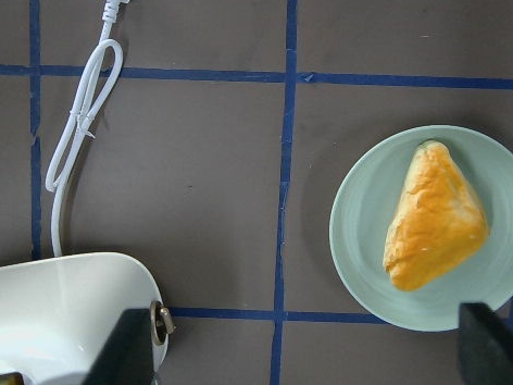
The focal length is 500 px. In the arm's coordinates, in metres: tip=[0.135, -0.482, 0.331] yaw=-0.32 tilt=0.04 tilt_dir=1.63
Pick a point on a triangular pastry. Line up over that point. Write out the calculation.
Triangular pastry: pixel (439, 226)
Spot straight below the gripper: (283, 174)
Offset right in the image ≈ 0.137 m
Offset up in the image ≈ -0.041 m
Image right, in the arm's axes = (cos(yaw), sin(yaw)) = (cos(-0.32), sin(-0.32)) = (0.949, -0.315)
Image up, in the arm's axes = (-sin(yaw), cos(yaw)) = (0.315, 0.949)
Move = offset right × image right + offset up × image up = 0.137 × (0.949, -0.315) + (-0.041) × (0.315, 0.949) = (0.117, -0.082) m
Goal = tip + move = (0.135, -0.482) + (0.117, -0.082) = (0.252, -0.564) m
Distance to move = √(0.117² + (-0.082)²) = 0.143 m
Already lined up (within 0.02 m)? 0.143 ≥ 0.02, so no
